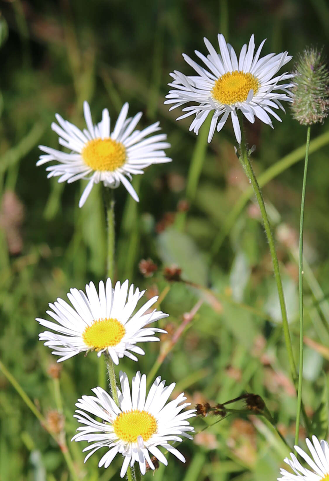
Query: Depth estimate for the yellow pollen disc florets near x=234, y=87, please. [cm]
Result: It's about 20.0 centimetres away.
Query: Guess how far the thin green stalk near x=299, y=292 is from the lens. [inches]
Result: It's about 7.4 inches away.
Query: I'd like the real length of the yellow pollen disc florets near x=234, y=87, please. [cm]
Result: Approximately 1.2 centimetres.
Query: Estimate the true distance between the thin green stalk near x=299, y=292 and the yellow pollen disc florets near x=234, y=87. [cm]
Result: Looks like 5.3 centimetres.
